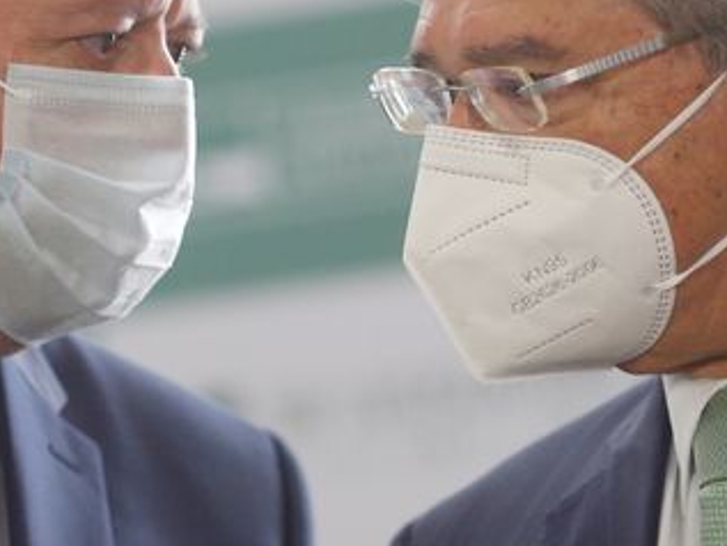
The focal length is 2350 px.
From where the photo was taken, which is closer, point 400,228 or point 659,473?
point 659,473

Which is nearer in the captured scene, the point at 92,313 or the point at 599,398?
the point at 92,313

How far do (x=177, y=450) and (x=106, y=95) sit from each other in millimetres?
478

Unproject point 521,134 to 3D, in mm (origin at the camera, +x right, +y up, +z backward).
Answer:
(155, 136, -2301)

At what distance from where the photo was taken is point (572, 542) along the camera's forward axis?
93.3 inches

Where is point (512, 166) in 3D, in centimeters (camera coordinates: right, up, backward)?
(15, 10, -230)

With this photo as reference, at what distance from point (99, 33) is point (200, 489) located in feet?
1.85

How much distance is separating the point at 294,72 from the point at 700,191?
2016 millimetres

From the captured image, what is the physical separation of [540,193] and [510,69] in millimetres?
124

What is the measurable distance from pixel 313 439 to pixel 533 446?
158 centimetres

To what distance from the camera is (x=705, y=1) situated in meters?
2.25

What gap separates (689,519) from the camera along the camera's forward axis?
2.32m

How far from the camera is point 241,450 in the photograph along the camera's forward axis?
2.72 metres

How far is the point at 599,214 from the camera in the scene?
7.41 feet

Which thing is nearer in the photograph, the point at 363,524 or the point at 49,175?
the point at 49,175

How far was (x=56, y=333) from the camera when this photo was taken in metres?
2.49

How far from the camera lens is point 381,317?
417 centimetres

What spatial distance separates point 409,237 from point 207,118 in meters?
1.83

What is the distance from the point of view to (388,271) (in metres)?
4.18

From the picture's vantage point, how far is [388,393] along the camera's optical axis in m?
4.16

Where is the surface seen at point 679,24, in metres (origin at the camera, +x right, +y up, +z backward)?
(0.30, 0.24, -2.26)
